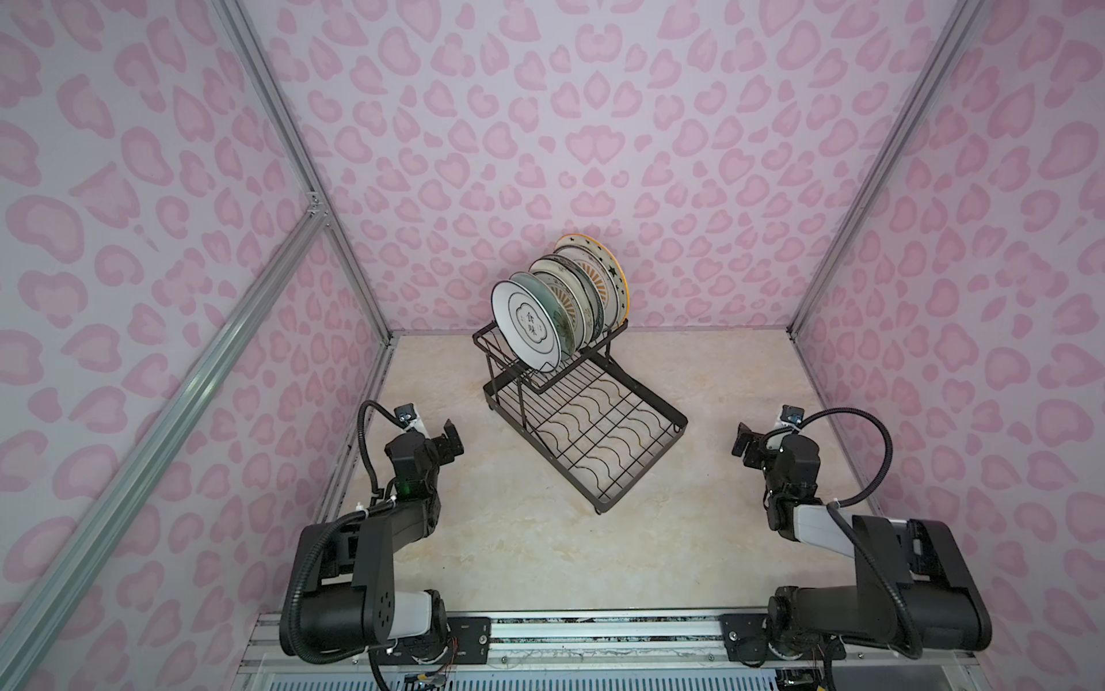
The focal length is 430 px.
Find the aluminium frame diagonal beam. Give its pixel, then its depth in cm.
(140, 466), 53.7 cm
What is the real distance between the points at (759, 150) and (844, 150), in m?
0.170
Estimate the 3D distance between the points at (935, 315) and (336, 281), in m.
1.283
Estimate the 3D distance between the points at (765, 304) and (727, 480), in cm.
53.6
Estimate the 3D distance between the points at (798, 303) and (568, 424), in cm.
73.8
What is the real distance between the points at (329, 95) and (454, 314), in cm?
56.0
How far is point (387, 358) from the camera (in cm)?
120.5
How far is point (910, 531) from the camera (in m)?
0.494
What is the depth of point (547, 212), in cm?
100.0
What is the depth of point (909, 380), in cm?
87.6
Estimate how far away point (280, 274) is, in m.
0.786
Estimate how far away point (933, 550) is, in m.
0.460
